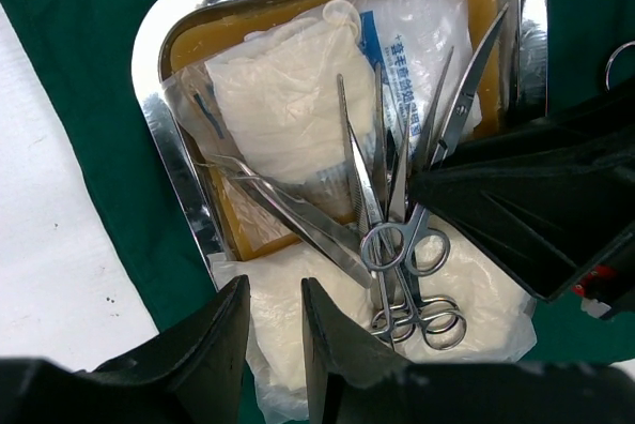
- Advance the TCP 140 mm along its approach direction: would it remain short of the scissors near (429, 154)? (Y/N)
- N
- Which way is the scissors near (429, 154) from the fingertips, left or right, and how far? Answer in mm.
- About 72 mm right, I think.
